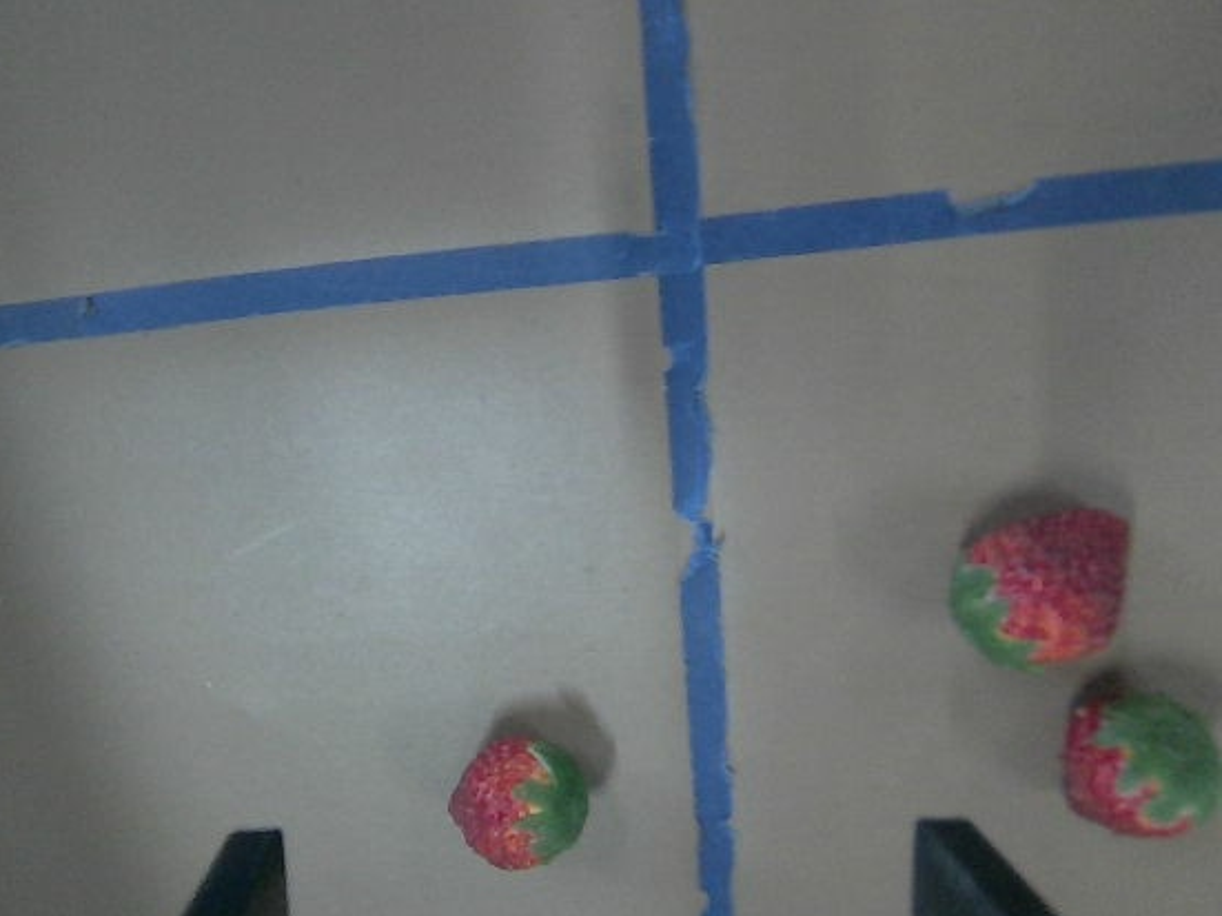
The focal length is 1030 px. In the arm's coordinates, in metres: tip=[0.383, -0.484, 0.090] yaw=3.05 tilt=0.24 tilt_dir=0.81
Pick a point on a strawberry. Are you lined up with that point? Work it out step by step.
Strawberry: pixel (520, 797)
Spot straight below the gripper: (625, 606)
Error right in the image ~ -0.024 m
Error up in the image ~ -0.040 m
Image right, in the arm's axes = (cos(yaw), sin(yaw)) = (cos(3.05), sin(3.05)) = (-0.996, 0.091)
Image up, in the arm's axes = (-sin(yaw), cos(yaw)) = (-0.091, -0.996)
Move = error right * image right + error up * image up = -0.024 * (-0.996, 0.091) + (-0.040) * (-0.091, -0.996) = (0.028, 0.038) m
Target = tip + move = (0.383, -0.484) + (0.028, 0.038) = (0.411, -0.446) m
Distance to move = sqrt(0.028**2 + 0.038**2) = 0.047 m
Lined up (within 0.02 m)? 0.047 >= 0.02, so no
